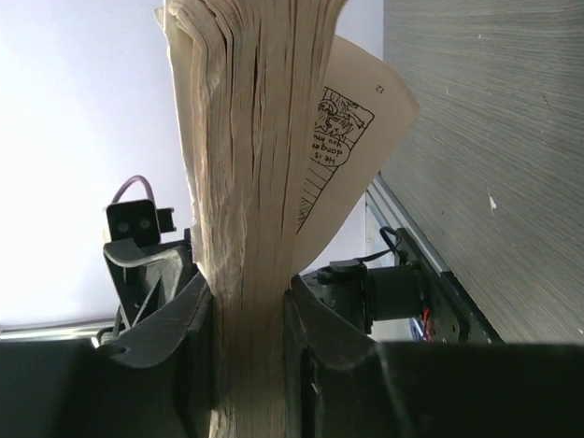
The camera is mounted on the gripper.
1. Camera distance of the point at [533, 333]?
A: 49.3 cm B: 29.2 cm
B
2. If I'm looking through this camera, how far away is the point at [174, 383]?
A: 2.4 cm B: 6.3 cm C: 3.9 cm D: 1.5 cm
B
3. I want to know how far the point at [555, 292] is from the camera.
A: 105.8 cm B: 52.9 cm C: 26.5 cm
C
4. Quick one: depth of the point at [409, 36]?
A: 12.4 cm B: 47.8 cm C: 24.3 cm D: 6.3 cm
B
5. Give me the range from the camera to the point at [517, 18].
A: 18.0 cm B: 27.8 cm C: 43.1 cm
B
